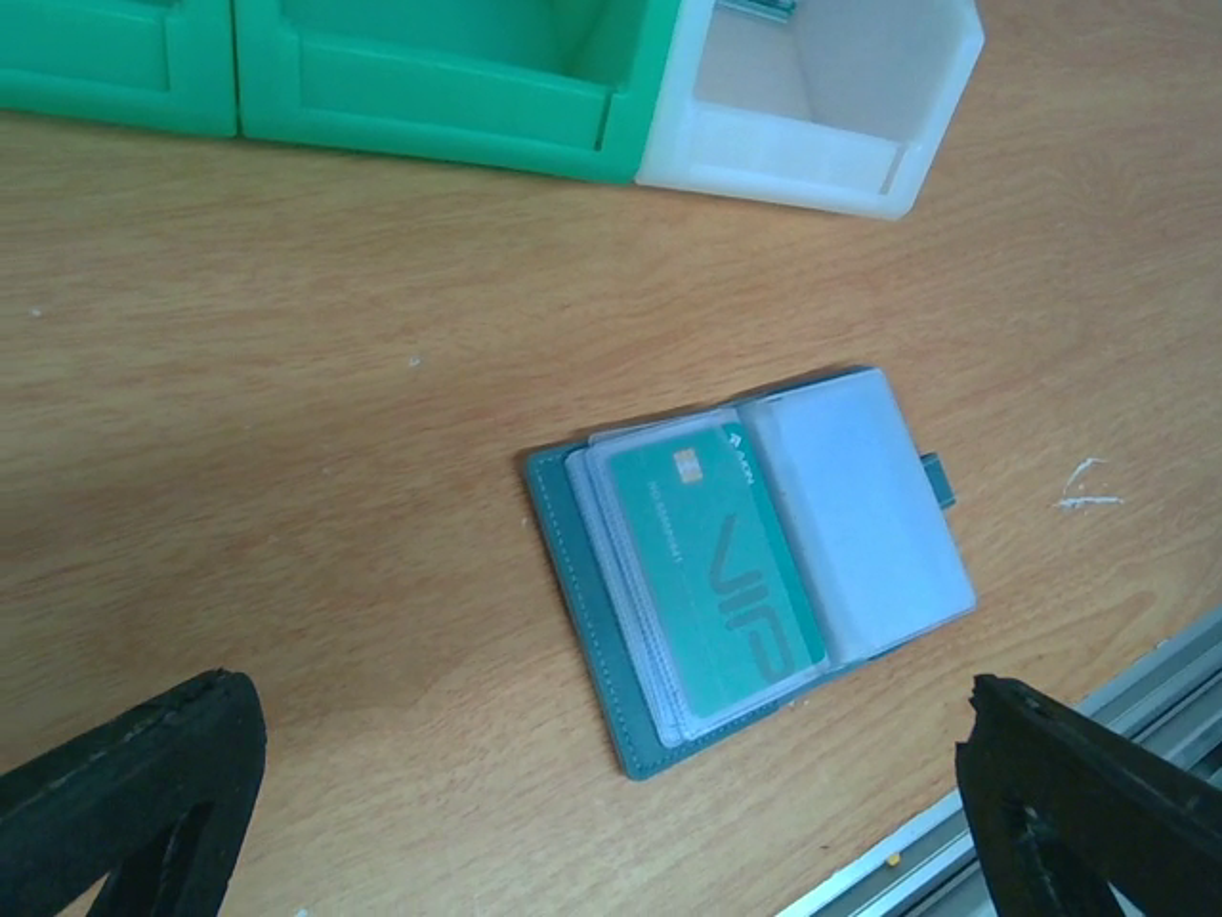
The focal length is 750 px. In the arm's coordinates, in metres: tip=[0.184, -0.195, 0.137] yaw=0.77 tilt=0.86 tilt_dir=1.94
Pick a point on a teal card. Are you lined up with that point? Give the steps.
Teal card: pixel (736, 616)
Spot straight below the gripper: (423, 705)
Offset right in the picture ≈ 0.094 m
Offset up in the picture ≈ 0.028 m
Picture right, in the arm's axes = (cos(yaw), sin(yaw)) = (cos(0.77), sin(0.77)) = (0.718, 0.696)
Picture up, in the arm's axes = (-sin(yaw), cos(yaw)) = (-0.696, 0.718)
Move = offset right × picture right + offset up × picture up = 0.094 × (0.718, 0.696) + 0.028 × (-0.696, 0.718) = (0.048, 0.086) m
New position = tip + move = (0.184, -0.195) + (0.048, 0.086) = (0.232, -0.109) m
Length of the move = √(0.048² + 0.086²) = 0.098 m
Lined up (within 0.02 m)? 0.098 ≥ 0.02, so no
